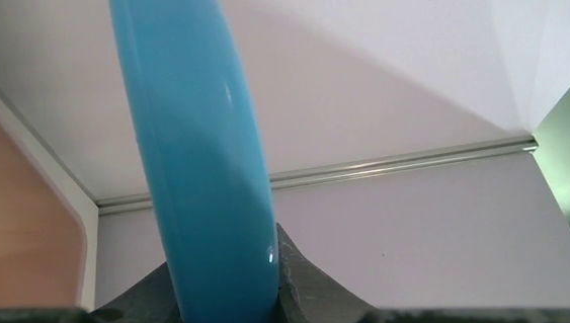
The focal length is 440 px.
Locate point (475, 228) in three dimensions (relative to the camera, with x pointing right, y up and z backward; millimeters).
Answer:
(382, -136, -910)

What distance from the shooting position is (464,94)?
0.813m

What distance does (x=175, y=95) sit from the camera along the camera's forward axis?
73 mm

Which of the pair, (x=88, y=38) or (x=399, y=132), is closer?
(x=88, y=38)

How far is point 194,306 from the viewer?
8.0 centimetres

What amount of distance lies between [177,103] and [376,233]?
2.840ft

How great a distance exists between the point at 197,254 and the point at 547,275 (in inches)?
37.77

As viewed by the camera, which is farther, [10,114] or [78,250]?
[10,114]

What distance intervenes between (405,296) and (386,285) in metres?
0.040

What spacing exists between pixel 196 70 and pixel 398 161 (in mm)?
923

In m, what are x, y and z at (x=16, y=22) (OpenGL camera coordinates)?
(-0.324, 0.168, -0.500)

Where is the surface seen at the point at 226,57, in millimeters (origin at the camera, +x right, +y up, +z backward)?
(-10, 18, -76)

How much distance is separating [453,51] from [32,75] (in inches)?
24.57

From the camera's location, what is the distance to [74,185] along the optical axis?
0.778m

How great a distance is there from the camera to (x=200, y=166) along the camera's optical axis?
0.247 feet

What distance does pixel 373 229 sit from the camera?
905 mm

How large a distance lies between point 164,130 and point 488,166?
1.017 metres

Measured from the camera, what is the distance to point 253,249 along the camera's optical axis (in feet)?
0.267

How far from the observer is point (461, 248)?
2.912 ft

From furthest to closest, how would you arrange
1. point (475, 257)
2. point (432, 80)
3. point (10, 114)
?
point (475, 257)
point (432, 80)
point (10, 114)

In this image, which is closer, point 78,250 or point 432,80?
point 78,250

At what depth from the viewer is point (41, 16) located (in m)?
0.502

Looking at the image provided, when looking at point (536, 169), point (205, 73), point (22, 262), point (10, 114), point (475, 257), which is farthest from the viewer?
point (536, 169)
